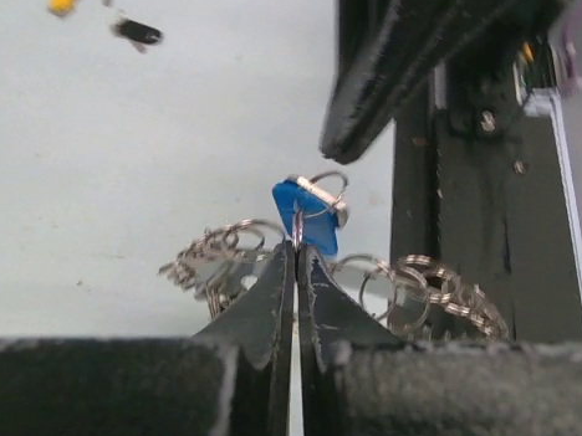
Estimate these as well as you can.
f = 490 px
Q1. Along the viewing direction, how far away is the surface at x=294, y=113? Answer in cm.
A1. Its depth is about 47.9 centimeters.

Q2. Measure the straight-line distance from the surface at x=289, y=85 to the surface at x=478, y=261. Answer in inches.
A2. Straight line: 9.9 inches.

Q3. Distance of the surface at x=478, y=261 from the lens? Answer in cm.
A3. Estimated at 41.3 centimeters.

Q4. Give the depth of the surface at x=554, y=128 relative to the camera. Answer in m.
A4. The depth is 0.477 meters.

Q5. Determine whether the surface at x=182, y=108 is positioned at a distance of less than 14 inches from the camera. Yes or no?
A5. No.

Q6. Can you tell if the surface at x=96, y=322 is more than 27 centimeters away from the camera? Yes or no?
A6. Yes.

